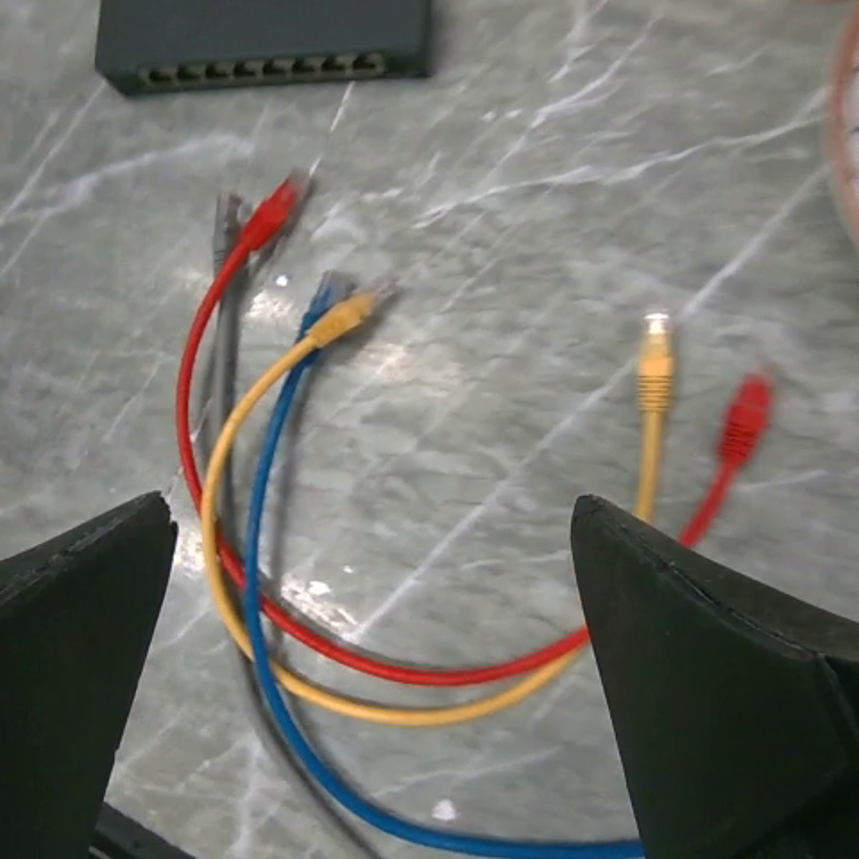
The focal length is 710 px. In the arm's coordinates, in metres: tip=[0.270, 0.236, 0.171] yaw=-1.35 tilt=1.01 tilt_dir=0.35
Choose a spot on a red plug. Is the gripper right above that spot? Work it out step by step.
Red plug: at (271, 215)
Spot straight below the gripper: (463, 512)
Gap right in the picture ~ -0.085 m
Gap up in the picture ~ 0.134 m
Picture right, in the arm's axes = (cos(yaw), sin(yaw)) = (cos(-1.35), sin(-1.35)) = (0.219, -0.976)
Picture up, in the arm's axes = (-sin(yaw), cos(yaw)) = (0.976, 0.219)
Move = gap right * picture right + gap up * picture up = -0.085 * (0.219, -0.976) + 0.134 * (0.976, 0.219) = (0.112, 0.112) m
Goal = tip + move = (0.270, 0.236) + (0.112, 0.112) = (0.382, 0.348) m
Length of the move = sqrt(0.112**2 + 0.112**2) = 0.158 m
Lined up (within 0.02 m)? 0.158 >= 0.02, so no
